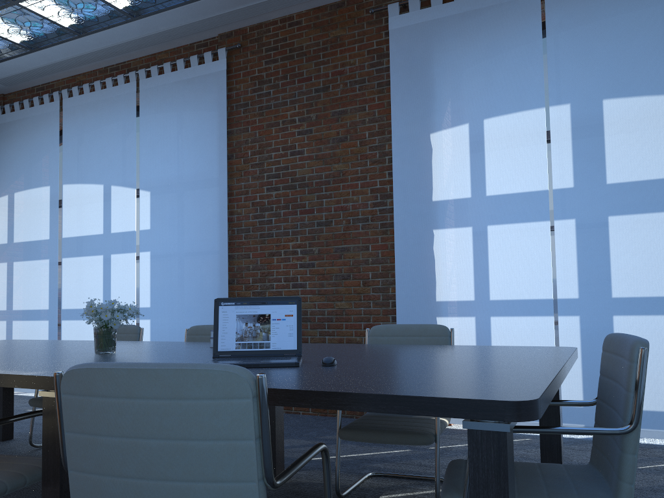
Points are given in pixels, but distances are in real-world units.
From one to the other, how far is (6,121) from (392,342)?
21.7 feet

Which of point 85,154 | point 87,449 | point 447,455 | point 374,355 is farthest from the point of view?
point 85,154

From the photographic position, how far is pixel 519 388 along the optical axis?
1.58 m

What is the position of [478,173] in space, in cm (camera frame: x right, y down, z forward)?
(123, -83, 484)

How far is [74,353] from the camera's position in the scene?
3213mm

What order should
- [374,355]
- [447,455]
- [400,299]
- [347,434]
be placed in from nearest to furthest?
[374,355]
[347,434]
[447,455]
[400,299]

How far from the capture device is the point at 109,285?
665 cm

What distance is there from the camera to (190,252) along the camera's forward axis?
6.15 meters

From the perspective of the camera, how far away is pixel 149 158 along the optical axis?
646 cm

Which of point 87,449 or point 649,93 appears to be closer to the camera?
point 87,449

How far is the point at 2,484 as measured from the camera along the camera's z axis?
2.21 meters

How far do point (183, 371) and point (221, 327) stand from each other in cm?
127

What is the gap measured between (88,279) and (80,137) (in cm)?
174

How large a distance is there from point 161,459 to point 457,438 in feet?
11.6

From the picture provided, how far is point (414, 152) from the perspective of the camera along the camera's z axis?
5093mm

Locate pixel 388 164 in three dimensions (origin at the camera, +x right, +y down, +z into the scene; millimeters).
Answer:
(521, -988, 5278)

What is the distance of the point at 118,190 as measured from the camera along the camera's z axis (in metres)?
6.65

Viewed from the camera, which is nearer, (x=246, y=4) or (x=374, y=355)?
(x=374, y=355)

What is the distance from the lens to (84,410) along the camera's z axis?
1370 mm

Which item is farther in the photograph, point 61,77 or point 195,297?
point 61,77

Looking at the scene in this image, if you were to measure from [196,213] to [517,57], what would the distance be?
11.4ft

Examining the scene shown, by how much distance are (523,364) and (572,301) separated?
8.44 feet

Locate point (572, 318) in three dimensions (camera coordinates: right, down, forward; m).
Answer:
(1.87, 0.36, 4.47)
